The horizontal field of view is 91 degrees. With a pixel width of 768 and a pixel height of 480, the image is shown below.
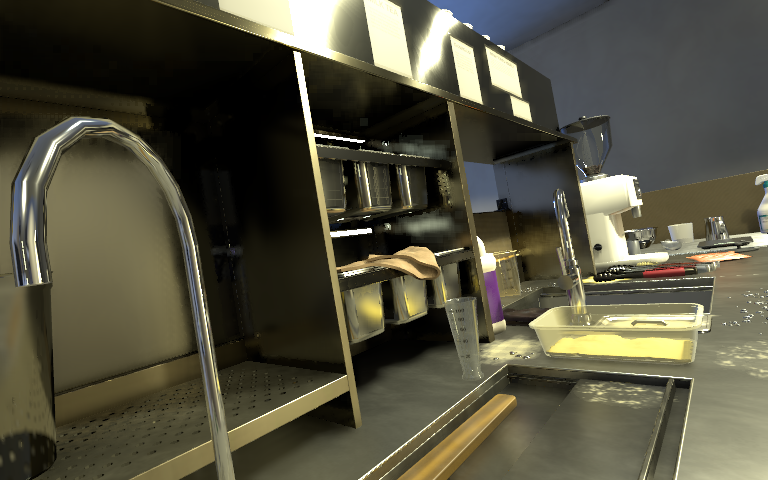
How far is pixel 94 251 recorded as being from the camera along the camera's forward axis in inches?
21.00

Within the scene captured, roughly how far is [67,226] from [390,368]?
54.2 cm

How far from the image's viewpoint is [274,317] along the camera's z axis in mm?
586

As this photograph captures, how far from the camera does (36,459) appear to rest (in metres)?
0.339

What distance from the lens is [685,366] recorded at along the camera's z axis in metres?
0.501

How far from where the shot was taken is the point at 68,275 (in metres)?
0.509

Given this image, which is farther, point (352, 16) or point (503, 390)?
point (352, 16)

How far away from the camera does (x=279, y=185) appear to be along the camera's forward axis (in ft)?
1.788

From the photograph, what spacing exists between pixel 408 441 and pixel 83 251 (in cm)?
49.8

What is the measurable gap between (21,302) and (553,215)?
4.829 feet

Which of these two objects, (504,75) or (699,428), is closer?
(699,428)

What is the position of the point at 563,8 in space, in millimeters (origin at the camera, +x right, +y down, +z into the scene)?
(1448, -1868, 3079)

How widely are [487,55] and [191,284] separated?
3.489 ft

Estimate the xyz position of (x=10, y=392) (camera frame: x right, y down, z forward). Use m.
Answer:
(-0.320, 0.130, 0.326)

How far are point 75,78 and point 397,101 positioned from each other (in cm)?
48.5

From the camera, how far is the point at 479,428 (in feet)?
1.527

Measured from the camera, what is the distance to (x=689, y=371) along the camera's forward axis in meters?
0.484

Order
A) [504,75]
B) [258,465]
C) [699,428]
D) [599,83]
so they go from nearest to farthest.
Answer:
[699,428] < [258,465] < [504,75] < [599,83]

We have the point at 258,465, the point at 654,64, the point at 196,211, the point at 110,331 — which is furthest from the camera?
the point at 654,64

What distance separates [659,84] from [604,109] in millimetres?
387

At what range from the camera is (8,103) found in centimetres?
49.0

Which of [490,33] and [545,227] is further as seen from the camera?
[490,33]

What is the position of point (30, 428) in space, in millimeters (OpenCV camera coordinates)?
(-312, 166, 337)
